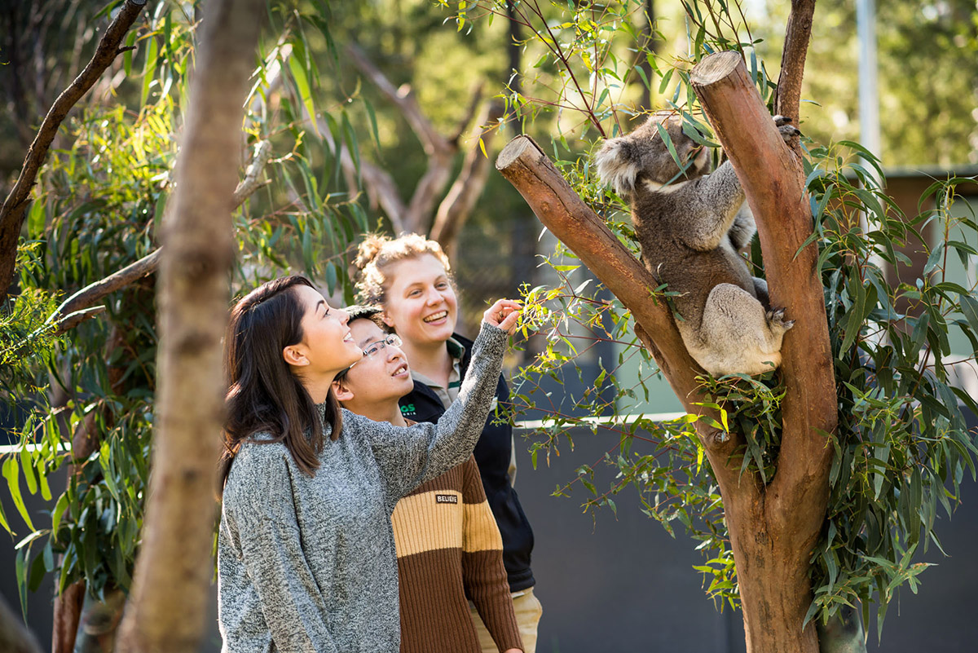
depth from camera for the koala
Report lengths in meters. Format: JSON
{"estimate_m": 2.90}
